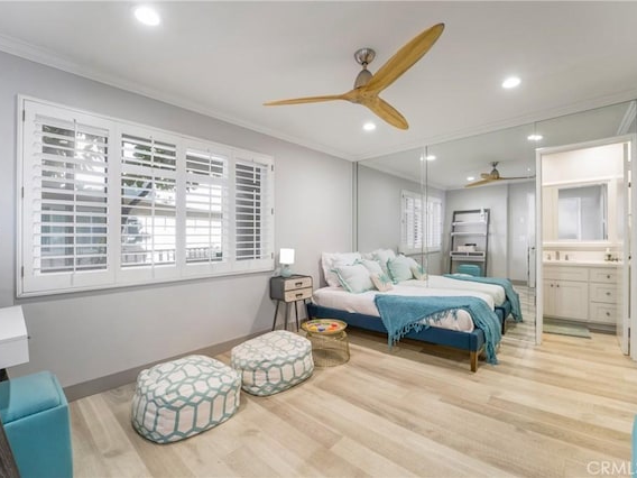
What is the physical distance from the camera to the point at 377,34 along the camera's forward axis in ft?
6.71

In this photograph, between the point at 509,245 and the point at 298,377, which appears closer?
the point at 298,377

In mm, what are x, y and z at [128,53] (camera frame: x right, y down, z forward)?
(-1462, -1432, 2298)

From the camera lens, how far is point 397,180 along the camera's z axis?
474 cm

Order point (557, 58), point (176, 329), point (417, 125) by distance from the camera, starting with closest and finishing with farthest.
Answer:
point (557, 58) → point (176, 329) → point (417, 125)

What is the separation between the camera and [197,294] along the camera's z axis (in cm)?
316

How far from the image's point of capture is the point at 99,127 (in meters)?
2.55

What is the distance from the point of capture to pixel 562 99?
2985 mm

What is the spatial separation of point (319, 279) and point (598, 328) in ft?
13.0

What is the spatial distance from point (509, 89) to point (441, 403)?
2911 mm

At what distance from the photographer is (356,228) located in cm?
520

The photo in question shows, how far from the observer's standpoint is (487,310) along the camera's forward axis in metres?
3.04

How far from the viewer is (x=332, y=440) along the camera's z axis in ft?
6.18

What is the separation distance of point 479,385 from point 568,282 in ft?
9.36

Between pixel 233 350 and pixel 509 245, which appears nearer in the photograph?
pixel 233 350

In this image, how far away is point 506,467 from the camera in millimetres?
1615

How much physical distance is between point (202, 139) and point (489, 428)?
3.60m

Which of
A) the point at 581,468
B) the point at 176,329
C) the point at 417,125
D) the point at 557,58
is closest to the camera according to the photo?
the point at 581,468

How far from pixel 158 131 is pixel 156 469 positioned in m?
2.73

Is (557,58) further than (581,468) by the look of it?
Yes

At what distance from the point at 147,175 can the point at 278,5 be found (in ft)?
6.19

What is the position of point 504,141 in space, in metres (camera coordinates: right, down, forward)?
(2.39, -1.25, 3.71)

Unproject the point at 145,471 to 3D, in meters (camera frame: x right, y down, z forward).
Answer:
(-0.96, 1.30, 1.66)
